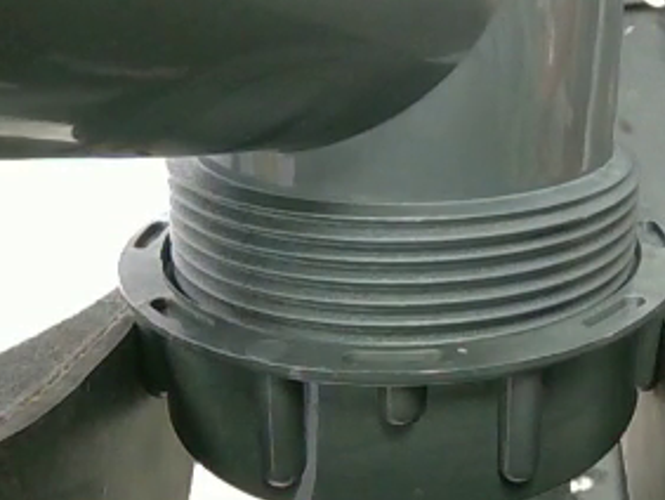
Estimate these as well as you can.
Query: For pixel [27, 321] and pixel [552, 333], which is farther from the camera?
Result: Pixel [27, 321] is the farther one.
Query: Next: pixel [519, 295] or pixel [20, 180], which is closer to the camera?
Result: Pixel [519, 295] is closest.
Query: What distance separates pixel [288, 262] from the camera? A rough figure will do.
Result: 10 centimeters, roughly.
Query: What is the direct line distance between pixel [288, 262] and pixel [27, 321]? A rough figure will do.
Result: That's roughly 45 centimeters.
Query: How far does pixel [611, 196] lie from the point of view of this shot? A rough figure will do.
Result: Roughly 10 centimeters.
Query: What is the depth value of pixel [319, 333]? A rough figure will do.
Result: Depth: 10 centimeters.
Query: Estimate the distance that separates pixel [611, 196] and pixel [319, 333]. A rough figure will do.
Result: Roughly 4 centimeters.
